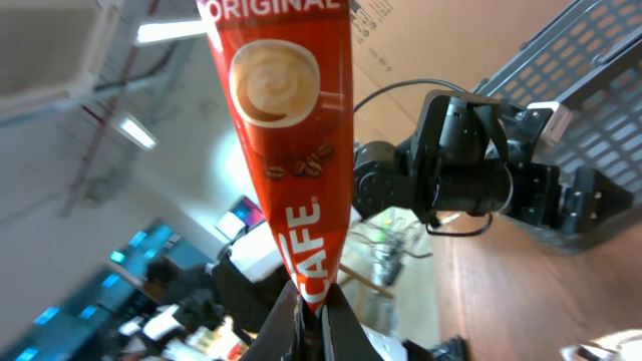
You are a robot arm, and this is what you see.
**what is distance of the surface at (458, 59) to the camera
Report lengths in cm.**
About 88.2 centimetres

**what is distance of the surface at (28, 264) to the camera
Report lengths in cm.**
About 455.3 centimetres

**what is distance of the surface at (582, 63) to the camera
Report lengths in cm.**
About 72.6 centimetres

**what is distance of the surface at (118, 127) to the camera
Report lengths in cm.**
About 449.5 centimetres

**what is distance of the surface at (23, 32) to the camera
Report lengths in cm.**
About 250.3 centimetres

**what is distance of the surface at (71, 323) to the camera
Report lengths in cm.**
About 474.4 centimetres

